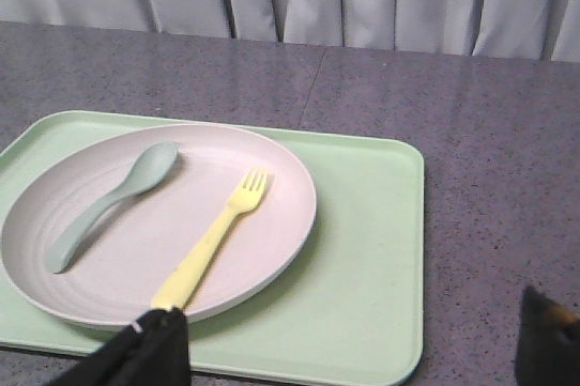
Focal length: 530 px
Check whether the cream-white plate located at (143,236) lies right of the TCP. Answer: No.
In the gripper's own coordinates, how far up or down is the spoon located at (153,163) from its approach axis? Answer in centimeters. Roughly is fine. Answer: 6 cm down.
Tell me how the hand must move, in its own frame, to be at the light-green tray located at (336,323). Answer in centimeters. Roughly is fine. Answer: 1 cm left; 13 cm down; 20 cm forward.
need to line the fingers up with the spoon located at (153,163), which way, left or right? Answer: Left.
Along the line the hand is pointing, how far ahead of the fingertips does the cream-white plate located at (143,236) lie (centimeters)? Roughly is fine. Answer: 28 cm.
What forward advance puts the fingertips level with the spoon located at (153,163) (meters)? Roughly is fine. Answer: 0.34 m.
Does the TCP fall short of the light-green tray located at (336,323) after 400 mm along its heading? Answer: No.
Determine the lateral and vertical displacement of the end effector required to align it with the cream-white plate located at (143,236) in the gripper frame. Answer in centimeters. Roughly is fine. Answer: 16 cm left; 10 cm down.
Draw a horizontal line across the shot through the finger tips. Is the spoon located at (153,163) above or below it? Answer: Above.
